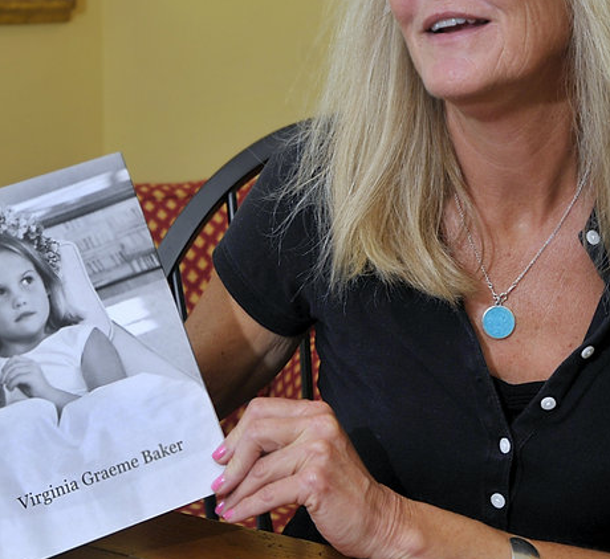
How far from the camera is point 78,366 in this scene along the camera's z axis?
1030 mm

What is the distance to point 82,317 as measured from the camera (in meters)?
1.04

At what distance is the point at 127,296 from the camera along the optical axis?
41.8 inches

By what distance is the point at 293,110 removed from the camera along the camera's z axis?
10.2 feet

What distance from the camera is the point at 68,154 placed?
3481 mm

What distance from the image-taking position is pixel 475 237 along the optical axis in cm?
144

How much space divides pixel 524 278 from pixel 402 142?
0.64ft

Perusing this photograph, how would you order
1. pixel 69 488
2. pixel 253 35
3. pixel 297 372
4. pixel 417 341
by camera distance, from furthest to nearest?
pixel 253 35, pixel 297 372, pixel 417 341, pixel 69 488

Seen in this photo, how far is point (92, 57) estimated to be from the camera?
3.51 meters

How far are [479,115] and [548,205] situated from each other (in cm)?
13

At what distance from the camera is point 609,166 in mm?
1388

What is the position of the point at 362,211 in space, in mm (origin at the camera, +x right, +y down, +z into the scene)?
(61, -72, 1415)

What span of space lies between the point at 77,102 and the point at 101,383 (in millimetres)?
2549

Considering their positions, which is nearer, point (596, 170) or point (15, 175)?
point (596, 170)

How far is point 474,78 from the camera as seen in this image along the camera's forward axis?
1.30 meters

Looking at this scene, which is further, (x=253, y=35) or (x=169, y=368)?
(x=253, y=35)

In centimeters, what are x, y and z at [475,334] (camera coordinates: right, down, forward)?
(17, 6, 137)

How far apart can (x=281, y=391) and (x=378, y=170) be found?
130 centimetres

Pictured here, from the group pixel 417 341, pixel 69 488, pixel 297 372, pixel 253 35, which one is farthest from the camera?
pixel 253 35

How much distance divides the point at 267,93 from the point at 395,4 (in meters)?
1.82

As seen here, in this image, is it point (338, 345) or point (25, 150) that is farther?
point (25, 150)

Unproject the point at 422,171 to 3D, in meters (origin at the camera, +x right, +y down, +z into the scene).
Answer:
(0.13, -0.12, 1.45)

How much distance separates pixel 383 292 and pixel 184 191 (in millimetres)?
1565
